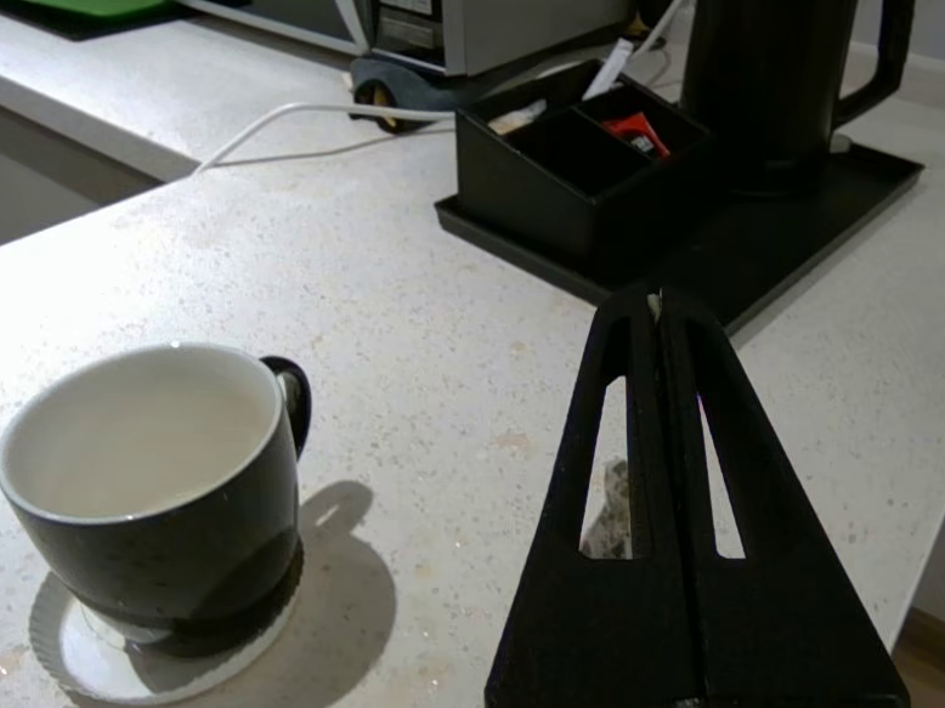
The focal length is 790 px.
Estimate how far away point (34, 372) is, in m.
0.432
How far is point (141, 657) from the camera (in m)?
0.307
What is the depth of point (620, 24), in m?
0.963
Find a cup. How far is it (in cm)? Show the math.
Location: (153, 480)
Opposite edges: (145, 347), (149, 626)
Apparent span = √((149 − 145)² + (626 − 347)²) = 279 px
True span ≈ 10.2 cm
Depth = focal length × true span / apparent span = 790 × 10.2 / 279 = 28.9 cm
